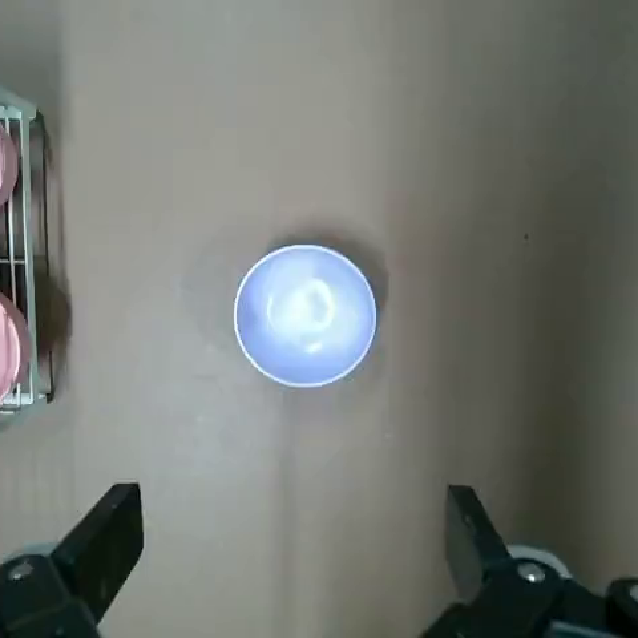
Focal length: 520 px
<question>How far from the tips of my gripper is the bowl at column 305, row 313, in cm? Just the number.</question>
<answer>36.9</answer>
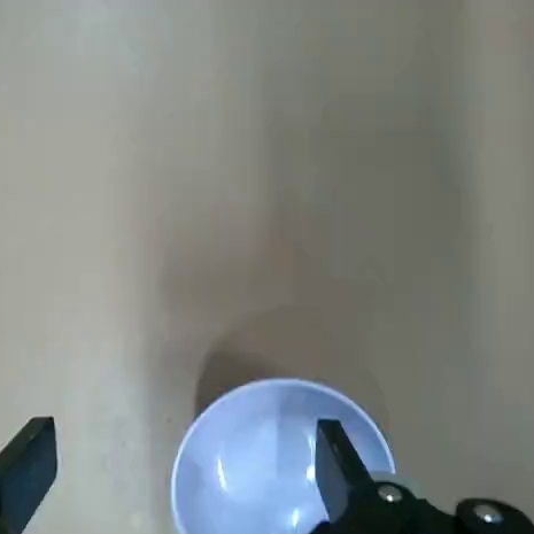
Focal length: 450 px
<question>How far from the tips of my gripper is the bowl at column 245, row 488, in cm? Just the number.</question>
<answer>17.2</answer>
